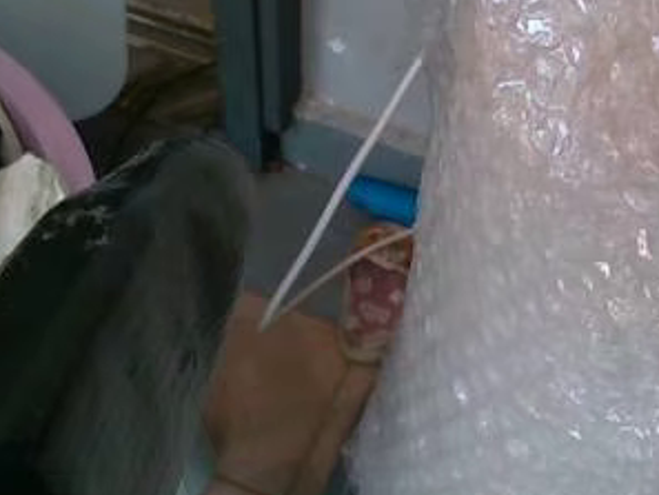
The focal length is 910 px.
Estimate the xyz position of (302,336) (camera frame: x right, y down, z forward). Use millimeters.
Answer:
(-23, 90, 955)

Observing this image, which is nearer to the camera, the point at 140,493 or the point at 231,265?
the point at 140,493

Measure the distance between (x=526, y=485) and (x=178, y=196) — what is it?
0.191 meters

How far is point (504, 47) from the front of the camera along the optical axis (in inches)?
7.09

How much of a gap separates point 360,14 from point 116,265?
866mm

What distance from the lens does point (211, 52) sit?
44.14 inches

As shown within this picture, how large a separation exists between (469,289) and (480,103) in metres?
0.057

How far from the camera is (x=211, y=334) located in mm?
100

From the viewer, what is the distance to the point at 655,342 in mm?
195

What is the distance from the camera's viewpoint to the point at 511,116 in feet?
0.615

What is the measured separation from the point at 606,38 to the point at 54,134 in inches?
9.39

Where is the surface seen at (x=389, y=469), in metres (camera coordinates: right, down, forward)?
(0.023, 0.079, 0.335)

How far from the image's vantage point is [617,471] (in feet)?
0.741

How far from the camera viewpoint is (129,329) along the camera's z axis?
0.074m

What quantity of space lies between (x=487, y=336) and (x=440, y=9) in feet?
0.276

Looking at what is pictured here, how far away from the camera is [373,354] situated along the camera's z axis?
0.929 m

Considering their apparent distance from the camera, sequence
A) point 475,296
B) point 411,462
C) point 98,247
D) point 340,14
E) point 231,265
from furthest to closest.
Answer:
point 340,14, point 411,462, point 475,296, point 231,265, point 98,247

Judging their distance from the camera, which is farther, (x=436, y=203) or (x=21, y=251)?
(x=436, y=203)

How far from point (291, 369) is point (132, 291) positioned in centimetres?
87.6

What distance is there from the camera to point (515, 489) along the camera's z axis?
10.12 inches

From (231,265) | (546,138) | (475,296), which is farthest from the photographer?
(475,296)

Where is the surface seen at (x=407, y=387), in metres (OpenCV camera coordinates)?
(0.026, 0.045, 0.297)

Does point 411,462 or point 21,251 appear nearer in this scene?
point 21,251
